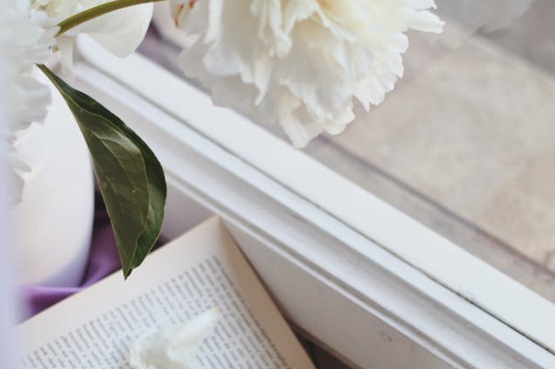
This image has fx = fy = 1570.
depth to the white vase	0.823 meters
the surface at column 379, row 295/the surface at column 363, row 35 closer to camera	the surface at column 363, row 35
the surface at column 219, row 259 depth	0.855 meters
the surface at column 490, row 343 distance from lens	0.766 meters
